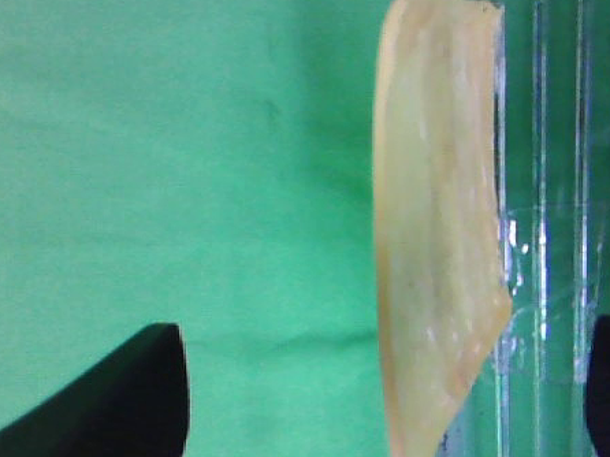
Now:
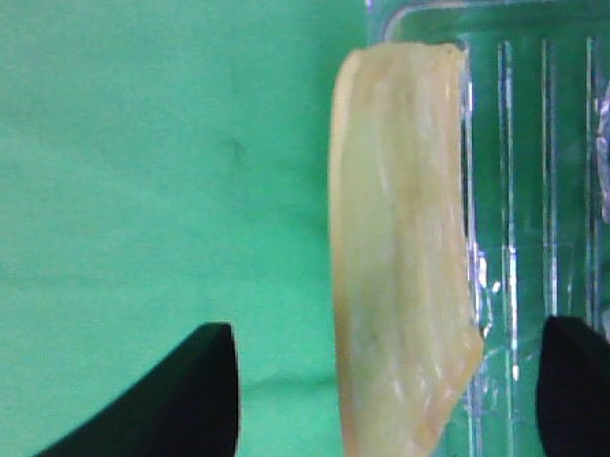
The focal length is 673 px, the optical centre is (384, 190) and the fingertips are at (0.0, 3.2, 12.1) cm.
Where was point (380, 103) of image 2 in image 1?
[422, 52]
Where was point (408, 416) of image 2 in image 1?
[441, 366]
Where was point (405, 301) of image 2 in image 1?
[440, 254]
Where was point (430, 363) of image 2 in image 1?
[461, 317]
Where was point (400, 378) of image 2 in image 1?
[434, 327]
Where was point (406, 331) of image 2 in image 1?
[441, 283]
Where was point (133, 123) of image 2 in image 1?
[169, 83]
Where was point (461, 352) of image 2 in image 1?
[490, 309]
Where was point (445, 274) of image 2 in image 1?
[477, 232]
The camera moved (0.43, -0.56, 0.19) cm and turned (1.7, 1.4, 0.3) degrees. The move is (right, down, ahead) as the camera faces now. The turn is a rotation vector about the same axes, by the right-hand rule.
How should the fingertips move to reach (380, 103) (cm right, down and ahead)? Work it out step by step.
Same point in image 1: (422, 52)
Lens distortion: small
With the camera's turn undone = (422, 52) rotated by (-1.7, -1.4, -0.3) degrees = (405, 73)
Disparity in y = 73 - 103 = -30 px
Pixels from centre = 73 - 190 = -117 px
Depth = (focal length * move down - pixels from centre * move ahead) / disparity = (673 * (-0.56) - (-117) * 0.19) / (-30) = (-376.88 - (-22.23)) / (-30) = -354.65 / (-30) = 11.8 cm
Right of the camera = (x - centre x) * depth / focal length = (380 - 384) * 11.8 / 673 = -0.1 cm
Down from the camera = (y - centre y) * depth / focal length = (103 - 190) * 11.8 / 673 = -1.5 cm
From the fingertips = (right, down, depth) - fingertips = (-0.1, -1.5, 11.8) - (0.0, 3.2, 12.1) = (-0.1, -4.7, -0.3) cm
Would the fingertips close on that exact spot? no
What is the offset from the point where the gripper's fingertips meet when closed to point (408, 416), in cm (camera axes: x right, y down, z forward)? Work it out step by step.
Same point in image 1: (441, 366)
Lens distortion: small
With the camera's turn undone = (441, 366) rotated by (-1.7, -1.4, -0.3) degrees = (426, 387)
Disparity in y = 387 - 416 = -29 px
Pixels from centre = 387 - 190 = 197 px
Depth = (focal length * move down - pixels from centre * move ahead) / disparity = (673 * (-0.56) - 197 * 0.19) / (-29) = (-376.88 - 37.43) / (-29) = -414.31 / (-29) = 14.3 cm
Right of the camera = (x - centre x) * depth / focal length = (408 - 384) * 14.3 / 673 = 0.5 cm
Down from the camera = (y - centre y) * depth / focal length = (416 - 190) * 14.3 / 673 = 4.8 cm
From the fingertips = (right, down, depth) - fingertips = (0.5, 4.8, 14.3) - (0.0, 3.2, 12.1) = (0.5, 1.6, 2.2) cm
Would the fingertips close on that exact spot? no
